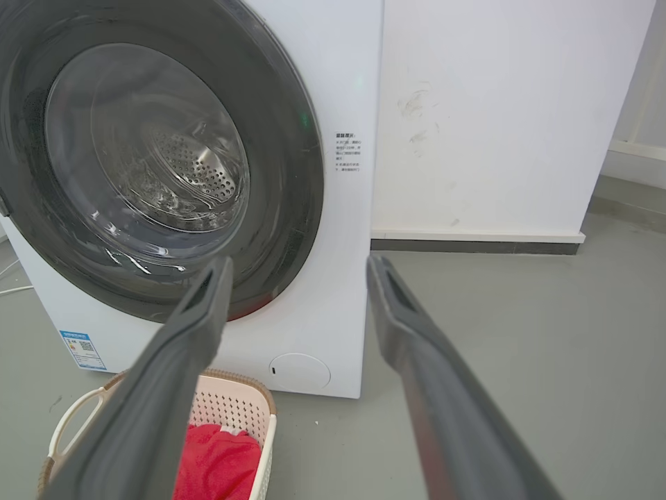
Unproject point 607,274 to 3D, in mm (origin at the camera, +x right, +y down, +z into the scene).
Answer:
(788, 71, 1064)

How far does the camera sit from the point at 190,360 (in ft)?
0.255

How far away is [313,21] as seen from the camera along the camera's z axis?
0.350 meters

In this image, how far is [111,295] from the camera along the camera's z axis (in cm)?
52.6

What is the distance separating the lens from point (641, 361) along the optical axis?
31.18 inches

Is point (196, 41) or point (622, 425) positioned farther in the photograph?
point (622, 425)

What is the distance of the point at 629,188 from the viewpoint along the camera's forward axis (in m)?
1.444

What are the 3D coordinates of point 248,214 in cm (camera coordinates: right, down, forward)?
(-11.4, -4.8, 44.8)

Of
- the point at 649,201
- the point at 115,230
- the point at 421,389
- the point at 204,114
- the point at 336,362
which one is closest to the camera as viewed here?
the point at 421,389

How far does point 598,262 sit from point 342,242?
1.017m

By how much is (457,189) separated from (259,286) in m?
0.776

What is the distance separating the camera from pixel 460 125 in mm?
966

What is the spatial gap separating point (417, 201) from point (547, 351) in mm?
510

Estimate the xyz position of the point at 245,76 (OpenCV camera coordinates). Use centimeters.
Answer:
(-9.1, -18.0, 34.5)

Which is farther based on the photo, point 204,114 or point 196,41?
point 204,114

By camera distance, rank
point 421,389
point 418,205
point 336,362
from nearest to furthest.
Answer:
point 421,389 → point 336,362 → point 418,205

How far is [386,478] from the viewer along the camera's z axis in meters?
0.577

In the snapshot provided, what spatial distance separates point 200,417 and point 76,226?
39.6cm

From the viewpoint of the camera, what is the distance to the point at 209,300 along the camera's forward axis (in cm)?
9.0

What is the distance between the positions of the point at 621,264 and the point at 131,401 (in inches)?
54.39

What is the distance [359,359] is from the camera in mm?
609

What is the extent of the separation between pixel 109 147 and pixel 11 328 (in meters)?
0.772
